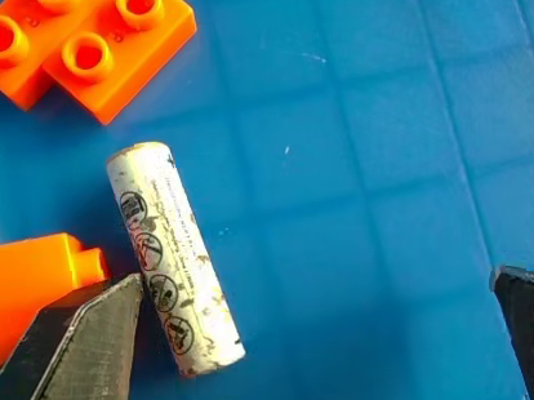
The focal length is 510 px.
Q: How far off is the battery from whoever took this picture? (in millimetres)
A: 97 mm
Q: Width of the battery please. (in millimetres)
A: 13 mm
